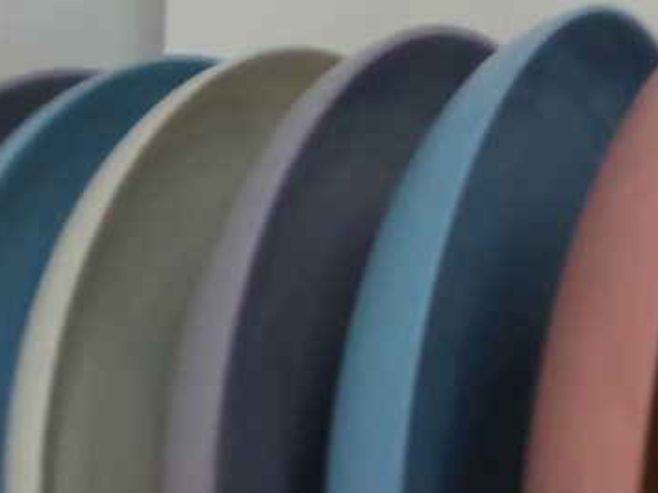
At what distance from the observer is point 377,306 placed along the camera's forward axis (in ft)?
0.567

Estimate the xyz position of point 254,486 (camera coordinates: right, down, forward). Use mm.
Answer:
(-13, 41, 190)

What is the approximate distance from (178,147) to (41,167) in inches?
1.26

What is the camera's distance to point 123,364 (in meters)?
0.223

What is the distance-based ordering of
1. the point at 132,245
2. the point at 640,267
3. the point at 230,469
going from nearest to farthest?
the point at 640,267, the point at 230,469, the point at 132,245

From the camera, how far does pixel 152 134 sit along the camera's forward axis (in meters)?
0.232

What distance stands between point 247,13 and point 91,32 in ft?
0.197

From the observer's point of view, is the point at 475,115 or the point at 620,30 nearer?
the point at 475,115

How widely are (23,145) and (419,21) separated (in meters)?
0.206

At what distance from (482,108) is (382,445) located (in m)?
0.060

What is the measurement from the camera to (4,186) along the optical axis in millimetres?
239

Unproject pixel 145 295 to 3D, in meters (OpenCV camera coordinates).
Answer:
(-0.037, 0.010, 0.230)

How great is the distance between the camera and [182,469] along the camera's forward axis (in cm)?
18.7

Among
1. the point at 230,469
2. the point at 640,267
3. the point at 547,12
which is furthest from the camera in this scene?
the point at 547,12

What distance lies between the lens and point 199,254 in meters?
0.245

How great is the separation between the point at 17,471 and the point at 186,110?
0.082 meters

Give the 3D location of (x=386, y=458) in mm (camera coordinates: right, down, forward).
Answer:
(8, 31, 162)

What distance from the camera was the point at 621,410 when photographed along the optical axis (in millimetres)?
145

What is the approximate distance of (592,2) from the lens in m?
0.388

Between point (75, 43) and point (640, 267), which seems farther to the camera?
point (75, 43)

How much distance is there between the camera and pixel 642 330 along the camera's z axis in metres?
0.147

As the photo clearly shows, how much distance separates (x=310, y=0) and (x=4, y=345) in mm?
240
